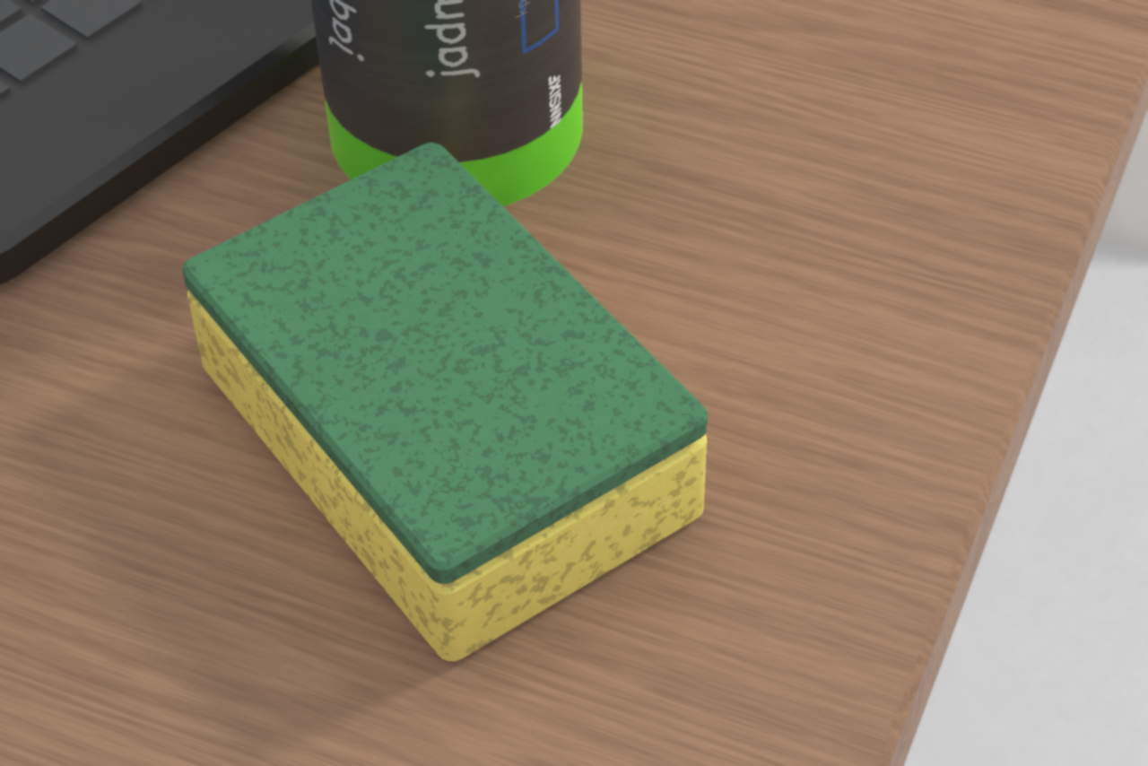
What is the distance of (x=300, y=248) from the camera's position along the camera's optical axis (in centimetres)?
41.9

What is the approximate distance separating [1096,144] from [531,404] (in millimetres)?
159

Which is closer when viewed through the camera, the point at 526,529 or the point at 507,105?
the point at 526,529

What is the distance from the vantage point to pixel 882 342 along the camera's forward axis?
441 millimetres

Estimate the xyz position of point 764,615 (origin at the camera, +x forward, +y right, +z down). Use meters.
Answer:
(0.398, 0.034, 0.042)

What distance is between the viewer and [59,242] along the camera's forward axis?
1.508ft

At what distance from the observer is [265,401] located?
410 mm

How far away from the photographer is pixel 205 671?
15.44 inches

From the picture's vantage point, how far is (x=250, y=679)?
1.283 feet

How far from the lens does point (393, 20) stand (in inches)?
16.90

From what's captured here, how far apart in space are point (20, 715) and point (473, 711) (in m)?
0.080

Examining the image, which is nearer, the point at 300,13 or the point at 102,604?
the point at 102,604

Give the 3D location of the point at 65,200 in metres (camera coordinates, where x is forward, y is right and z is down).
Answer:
(0.456, -0.105, -0.038)

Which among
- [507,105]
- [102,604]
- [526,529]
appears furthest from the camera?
[507,105]

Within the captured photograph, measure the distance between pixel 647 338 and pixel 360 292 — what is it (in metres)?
0.064

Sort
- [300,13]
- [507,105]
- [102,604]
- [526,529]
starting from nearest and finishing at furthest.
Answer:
[526,529], [102,604], [507,105], [300,13]

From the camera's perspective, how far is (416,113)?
44.6 centimetres

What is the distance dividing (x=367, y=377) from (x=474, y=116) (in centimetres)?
7.5

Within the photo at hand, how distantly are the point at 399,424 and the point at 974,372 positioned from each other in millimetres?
120

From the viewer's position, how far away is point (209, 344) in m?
0.425

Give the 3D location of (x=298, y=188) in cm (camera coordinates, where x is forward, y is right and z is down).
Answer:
(47.3, -5.9, -4.2)

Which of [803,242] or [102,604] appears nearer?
[102,604]

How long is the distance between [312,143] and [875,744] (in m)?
0.189
